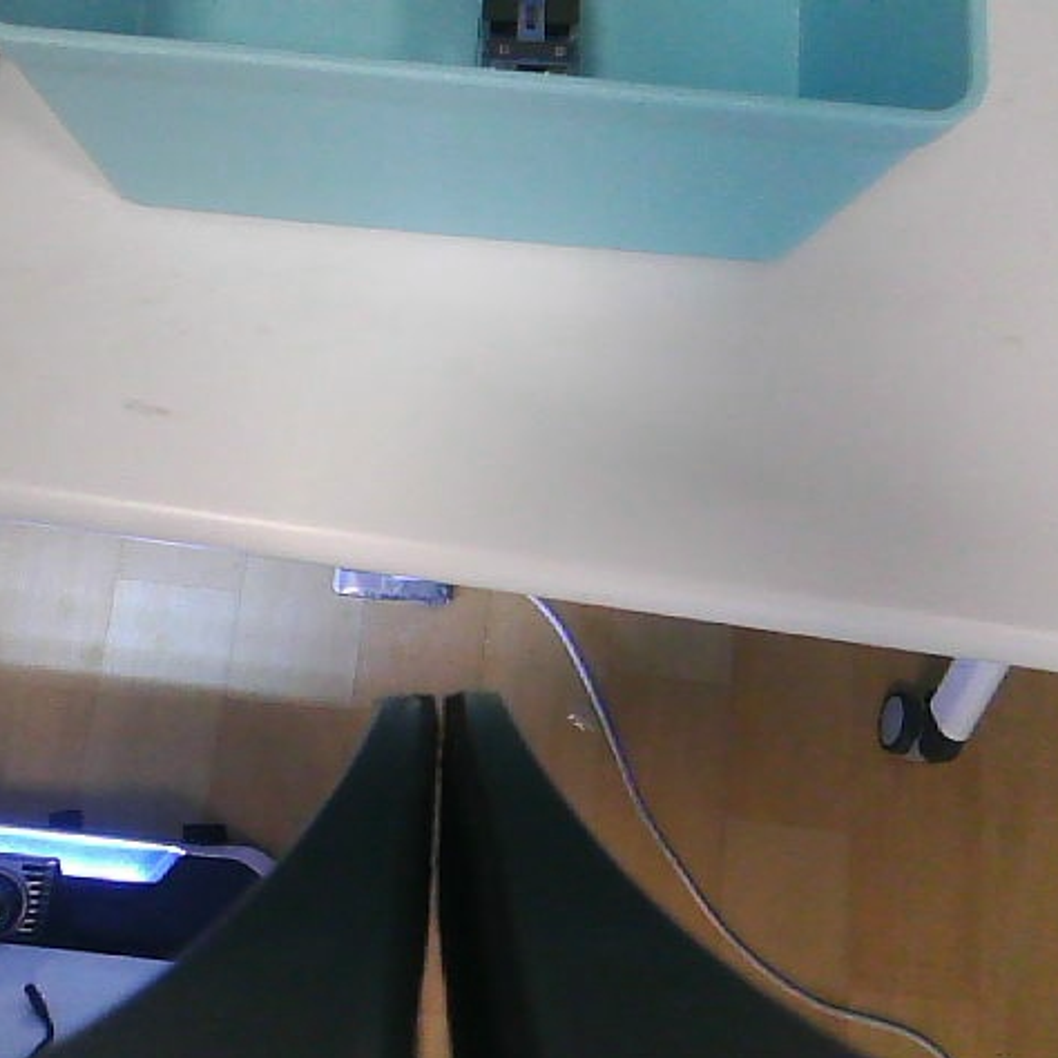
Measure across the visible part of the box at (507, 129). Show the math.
Real size ≈ 21.7 cm
Edge pixels: (70, 129), (943, 129)
Apparent size = 943 - 70 = 873 px
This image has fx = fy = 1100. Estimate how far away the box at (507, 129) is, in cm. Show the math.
Depth = focal length * real size / apparent size = 1100 * 21.7 / 873 = 27.3 cm
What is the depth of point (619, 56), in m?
0.363
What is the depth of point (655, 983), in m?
0.065
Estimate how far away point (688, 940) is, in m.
0.071
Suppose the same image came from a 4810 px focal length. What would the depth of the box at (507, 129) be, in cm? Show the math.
Depth = focal length * real size / apparent size = 4810 * 21.7 / 873 = 119.6 cm
